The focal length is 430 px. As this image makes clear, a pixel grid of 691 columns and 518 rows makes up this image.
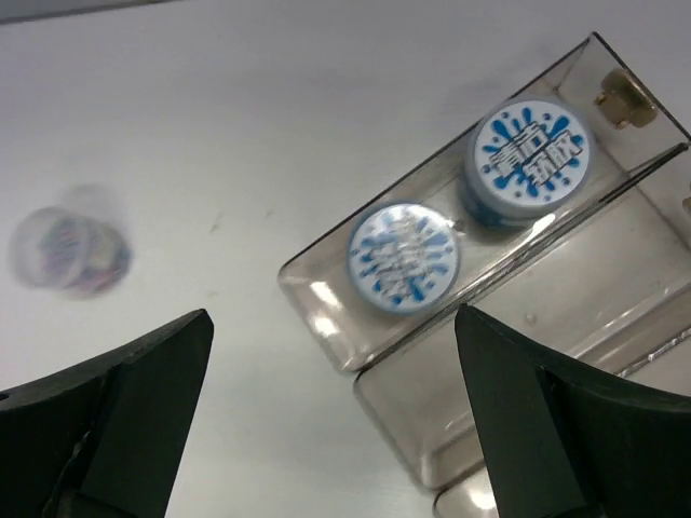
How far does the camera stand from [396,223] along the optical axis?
9.22 inches

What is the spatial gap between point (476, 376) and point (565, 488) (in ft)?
0.167

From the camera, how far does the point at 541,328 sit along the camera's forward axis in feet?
0.931

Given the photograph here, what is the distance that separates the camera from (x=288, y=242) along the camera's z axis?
1.048ft

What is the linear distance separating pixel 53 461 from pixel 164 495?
0.050 m

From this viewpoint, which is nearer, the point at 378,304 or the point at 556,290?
the point at 378,304

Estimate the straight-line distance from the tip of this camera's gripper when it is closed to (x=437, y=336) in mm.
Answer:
165

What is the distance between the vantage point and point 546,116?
22.3 cm

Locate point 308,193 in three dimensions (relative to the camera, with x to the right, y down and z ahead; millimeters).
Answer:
(-29, -51, 319)

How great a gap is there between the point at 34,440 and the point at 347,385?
9.87 inches

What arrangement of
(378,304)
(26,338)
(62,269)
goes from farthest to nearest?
1. (26,338)
2. (62,269)
3. (378,304)

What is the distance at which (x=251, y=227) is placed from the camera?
32.5 cm

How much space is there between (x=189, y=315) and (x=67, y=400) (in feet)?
0.204

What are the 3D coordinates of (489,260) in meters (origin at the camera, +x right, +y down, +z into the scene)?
(0.098, -0.001, 0.293)

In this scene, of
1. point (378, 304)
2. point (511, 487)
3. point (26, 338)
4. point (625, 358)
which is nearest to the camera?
point (511, 487)

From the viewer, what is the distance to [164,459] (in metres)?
0.111

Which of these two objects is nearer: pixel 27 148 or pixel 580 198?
pixel 580 198

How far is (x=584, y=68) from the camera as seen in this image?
25.3 cm

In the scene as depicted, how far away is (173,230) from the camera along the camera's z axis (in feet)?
1.103

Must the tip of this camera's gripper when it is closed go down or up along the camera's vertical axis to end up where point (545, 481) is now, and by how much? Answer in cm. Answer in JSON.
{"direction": "down", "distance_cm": 2.4}

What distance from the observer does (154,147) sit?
0.344 m

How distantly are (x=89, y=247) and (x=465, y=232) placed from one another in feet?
0.866

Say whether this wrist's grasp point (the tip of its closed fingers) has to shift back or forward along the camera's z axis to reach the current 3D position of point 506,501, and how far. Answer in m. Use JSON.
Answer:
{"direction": "back", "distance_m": 0.046}

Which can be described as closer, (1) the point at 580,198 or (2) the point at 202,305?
(1) the point at 580,198

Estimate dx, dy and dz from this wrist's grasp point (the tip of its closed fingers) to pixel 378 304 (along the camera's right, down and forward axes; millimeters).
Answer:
(22, 4, 85)

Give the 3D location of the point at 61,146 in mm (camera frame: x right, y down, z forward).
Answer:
(-244, -99, 359)

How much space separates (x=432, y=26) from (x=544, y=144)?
148 millimetres
